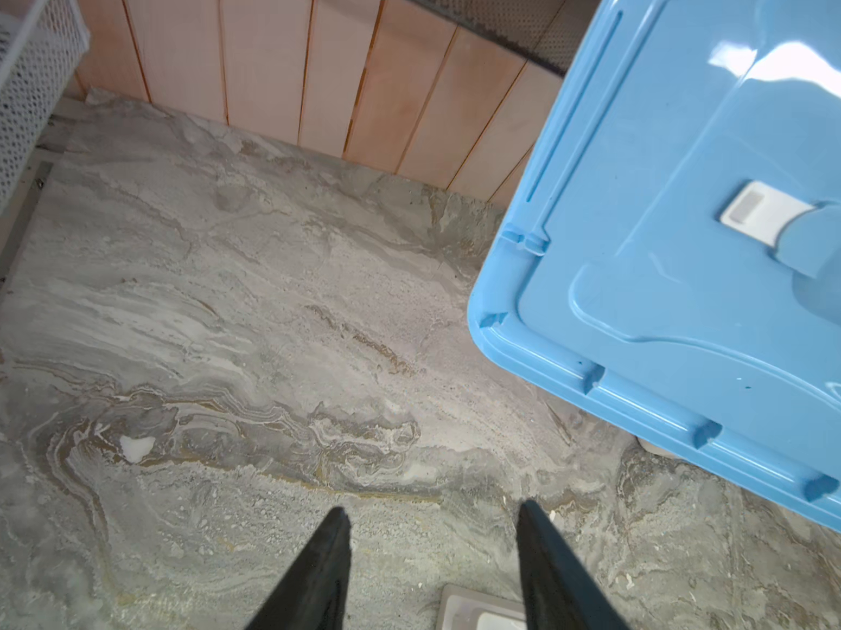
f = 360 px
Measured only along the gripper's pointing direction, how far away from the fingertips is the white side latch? Still 8.7 centimetres.
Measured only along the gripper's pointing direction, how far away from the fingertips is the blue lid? Still 8.5 centimetres.
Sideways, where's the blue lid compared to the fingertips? About 16.9 centimetres right, I think.
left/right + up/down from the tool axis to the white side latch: 13.6 centimetres right and 5.8 centimetres up in the tool frame.
